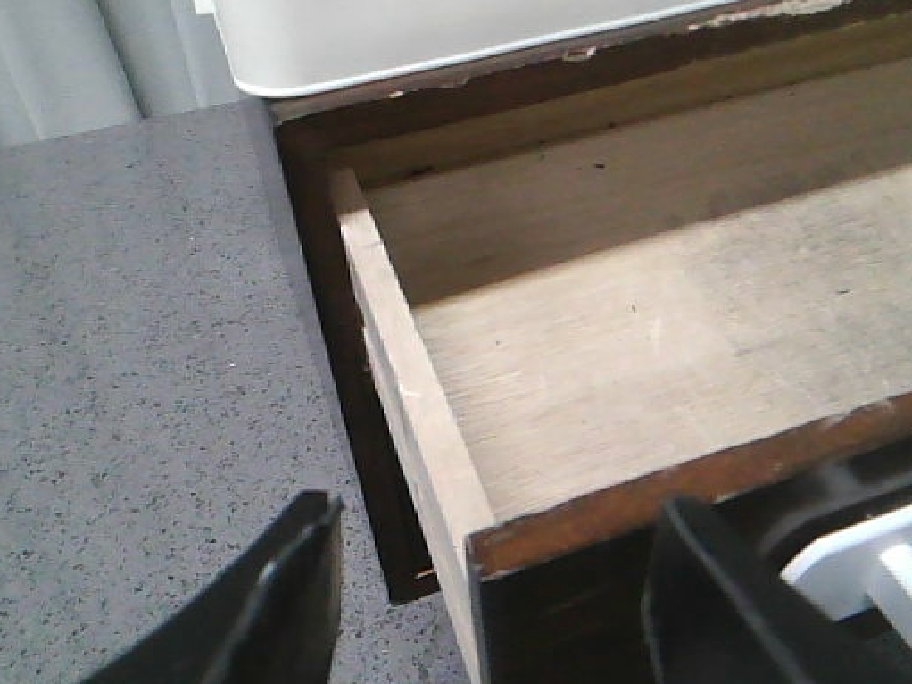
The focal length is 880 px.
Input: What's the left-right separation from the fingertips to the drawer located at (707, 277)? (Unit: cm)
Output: 7.5 cm to the right
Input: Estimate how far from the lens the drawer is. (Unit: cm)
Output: ~30.2 cm
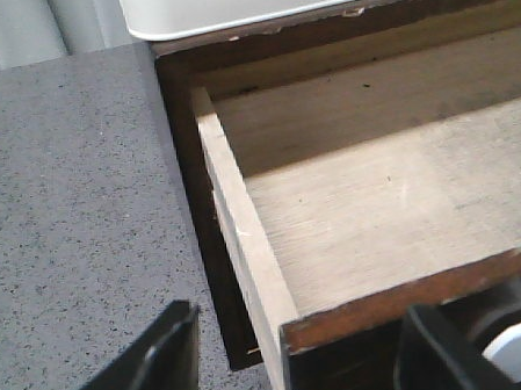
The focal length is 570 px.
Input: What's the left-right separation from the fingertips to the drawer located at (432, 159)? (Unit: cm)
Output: 7.2 cm to the right
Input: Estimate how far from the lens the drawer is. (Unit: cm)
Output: ~30.0 cm
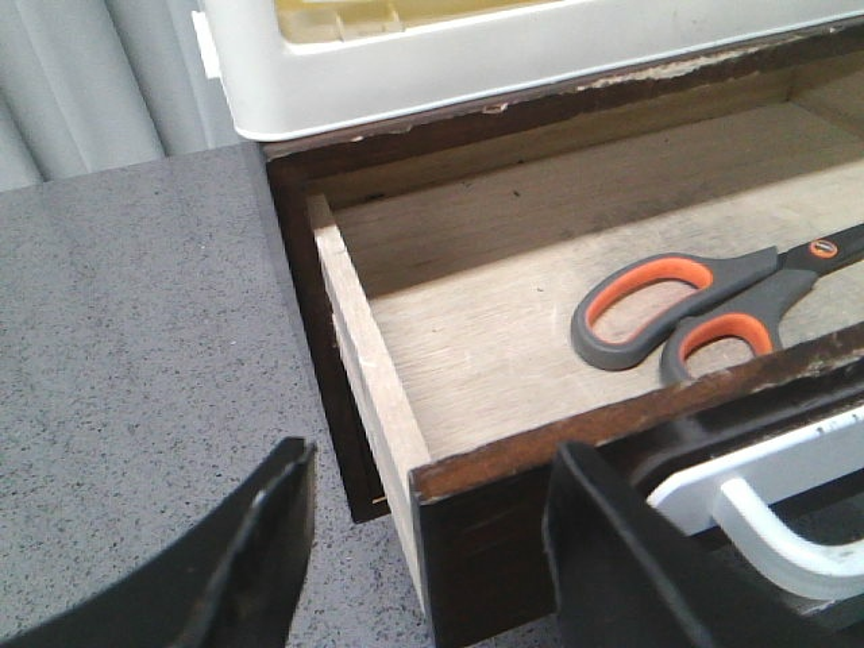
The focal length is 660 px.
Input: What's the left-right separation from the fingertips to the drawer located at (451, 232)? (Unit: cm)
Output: 1.3 cm to the right
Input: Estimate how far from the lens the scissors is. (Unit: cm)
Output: ~27.5 cm
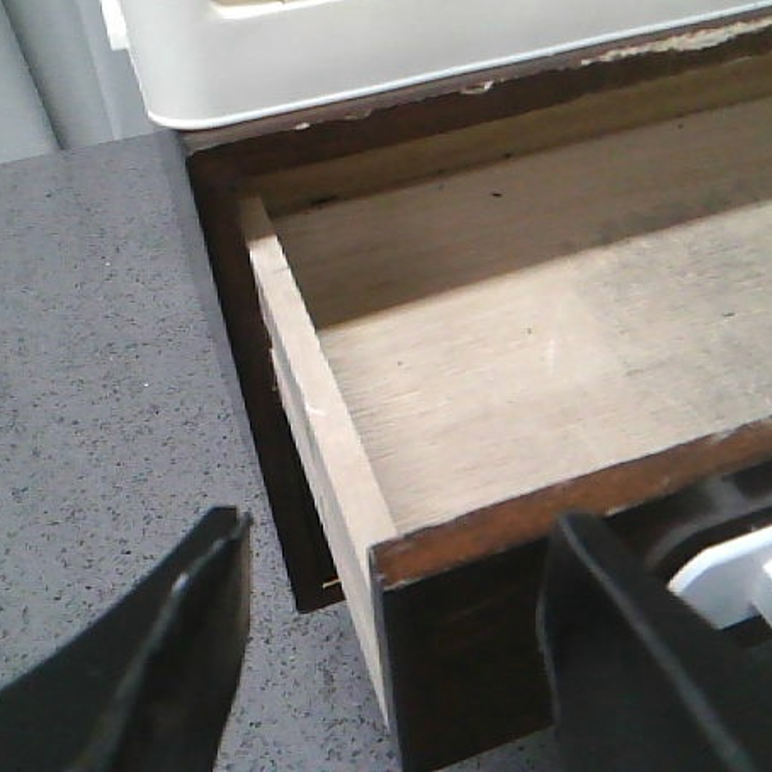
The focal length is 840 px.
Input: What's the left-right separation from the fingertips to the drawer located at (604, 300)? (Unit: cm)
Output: 7.7 cm to the right
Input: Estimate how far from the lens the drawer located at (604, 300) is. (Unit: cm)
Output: ~30.2 cm
